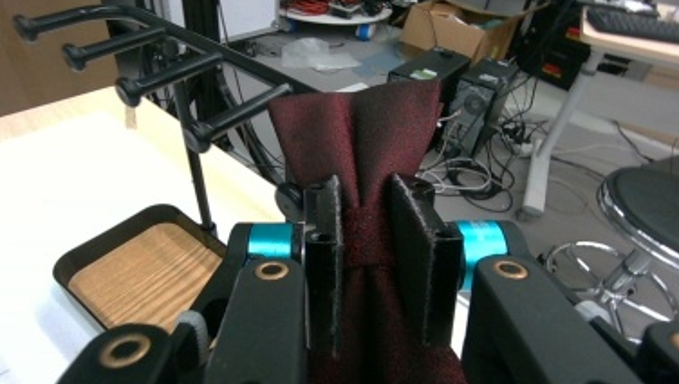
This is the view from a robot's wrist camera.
Estimate depth: the point at (522, 141).
(a) 1835 millimeters (b) 3286 millimeters (c) 1025 millimeters
a
Estimate depth: the point at (318, 289).
(a) 49 millimeters (b) 80 millimeters (c) 130 millimeters
b
Estimate depth: the point at (71, 327).
(a) 573 millimeters (b) 266 millimeters
b
Estimate depth: the point at (643, 18).
(a) 1095 millimeters (b) 2262 millimeters (c) 530 millimeters
a
Estimate depth: the point at (35, 280).
(a) 203 millimeters (b) 290 millimeters (c) 415 millimeters (d) 593 millimeters
b
